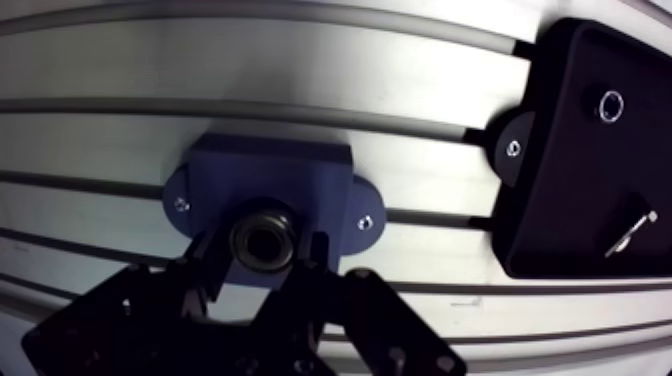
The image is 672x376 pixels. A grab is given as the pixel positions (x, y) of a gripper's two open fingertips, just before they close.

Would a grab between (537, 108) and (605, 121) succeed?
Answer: No

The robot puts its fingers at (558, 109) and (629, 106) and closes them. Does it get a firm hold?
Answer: Yes

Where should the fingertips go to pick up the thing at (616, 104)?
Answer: [[584, 135], [608, 64]]

